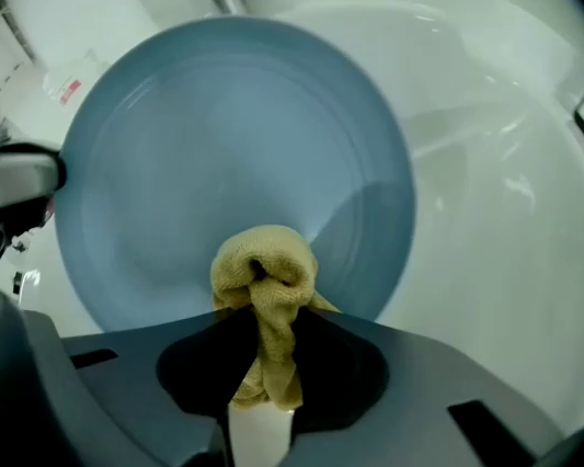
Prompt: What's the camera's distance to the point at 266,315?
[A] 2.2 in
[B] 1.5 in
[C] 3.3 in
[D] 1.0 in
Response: [C] 3.3 in

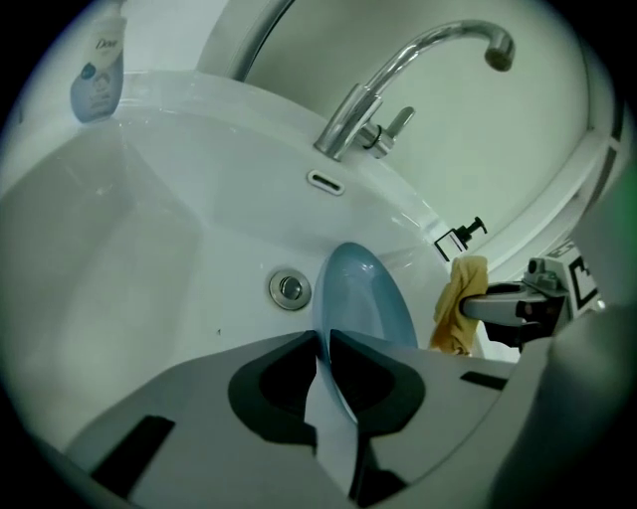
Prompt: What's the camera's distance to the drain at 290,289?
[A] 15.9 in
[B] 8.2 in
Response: [B] 8.2 in

